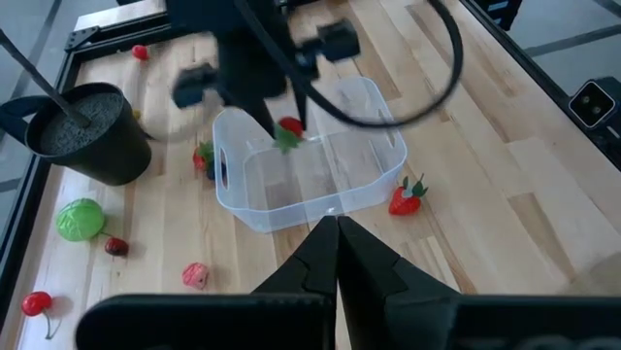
> Which horizontal direction in the image must a gripper holding the small red fruit seen at (x=117, y=247) go to deliver it to the strawberry seen at (x=408, y=194), left or right?
right
> Suppose two grippers wait at opposite side edges of the image. Which one, right or left, has the shorter reach to the black pot seen at (x=113, y=159)?
left
> To guide a person at the camera from the strawberry seen at (x=408, y=194) to the small red fruit seen at (x=117, y=247), do I say go right or left?
left
> After a horizontal flip (left swapped with right), which half of the image would the part of the black pot seen at (x=113, y=159) be in, left or right?
right
